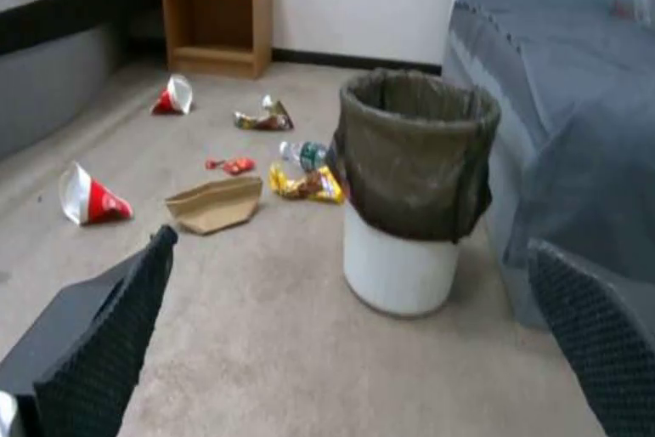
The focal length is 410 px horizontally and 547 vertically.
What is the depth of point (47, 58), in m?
1.137
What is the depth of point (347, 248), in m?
0.722
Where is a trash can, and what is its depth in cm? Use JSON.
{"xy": [409, 156], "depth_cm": 57.2}
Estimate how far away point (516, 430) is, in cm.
52.9
